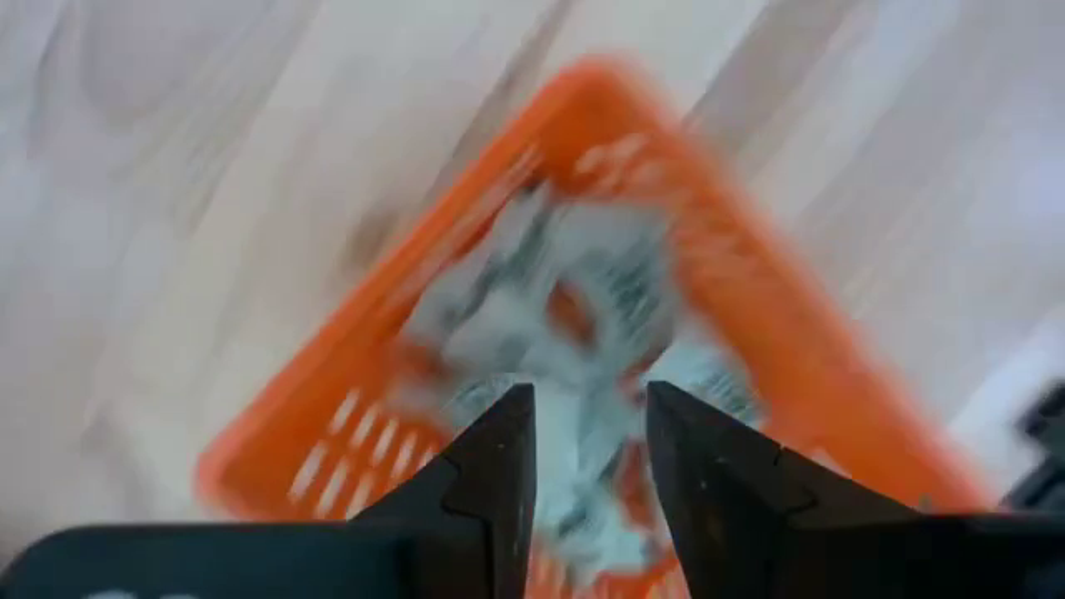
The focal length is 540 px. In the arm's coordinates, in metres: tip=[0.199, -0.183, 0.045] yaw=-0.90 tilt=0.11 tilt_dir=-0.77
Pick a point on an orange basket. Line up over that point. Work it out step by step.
Orange basket: pixel (317, 451)
Where the gripper would land: (562, 338)
Offset right in the image ≈ -0.060 m
Offset up in the image ≈ -0.018 m
Image right, in the arm's axes = (cos(yaw), sin(yaw)) = (cos(-0.90), sin(-0.90)) = (0.622, -0.783)
Image up, in the arm's axes = (-sin(yaw), cos(yaw)) = (0.783, 0.622)
Move = offset right × image right + offset up × image up = -0.060 × (0.622, -0.783) + (-0.018) × (0.783, 0.622) = (-0.051, 0.036) m
Goal = tip + move = (0.199, -0.183) + (-0.051, 0.036) = (0.148, -0.147) m
Distance to move = √((-0.051)² + 0.036²) = 0.062 m
Lined up to begin with (within 0.02 m)? 0.062 ≥ 0.02, so no
